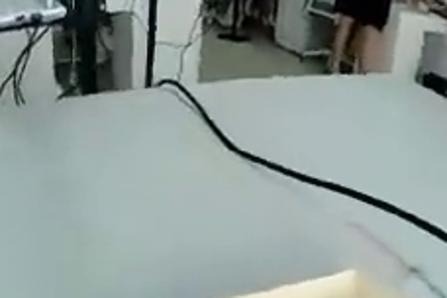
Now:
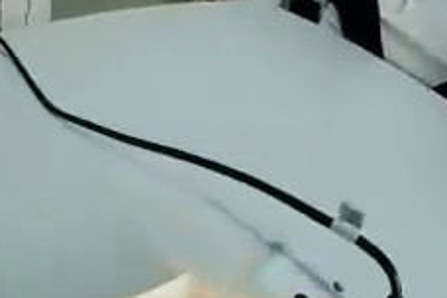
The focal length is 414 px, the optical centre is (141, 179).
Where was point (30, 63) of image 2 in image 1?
[212, 111]
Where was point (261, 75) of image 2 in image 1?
[401, 139]
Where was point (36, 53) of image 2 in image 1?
[215, 104]
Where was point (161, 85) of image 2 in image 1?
[320, 141]
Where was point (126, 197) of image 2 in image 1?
[297, 220]
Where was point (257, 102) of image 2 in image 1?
[398, 161]
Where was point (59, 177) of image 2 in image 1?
[243, 201]
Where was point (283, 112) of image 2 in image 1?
[419, 170]
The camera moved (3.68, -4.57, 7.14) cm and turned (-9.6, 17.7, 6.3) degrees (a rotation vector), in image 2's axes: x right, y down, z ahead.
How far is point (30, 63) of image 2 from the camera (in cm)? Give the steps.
Same point in image 1: (212, 111)
Lens distortion: too large to triangulate
Depth by eye ≈ 44.4 cm
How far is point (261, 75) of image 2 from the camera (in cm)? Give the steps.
Same point in image 1: (401, 139)
Lens distortion: too large to triangulate
Depth by eye ≈ 49.7 cm
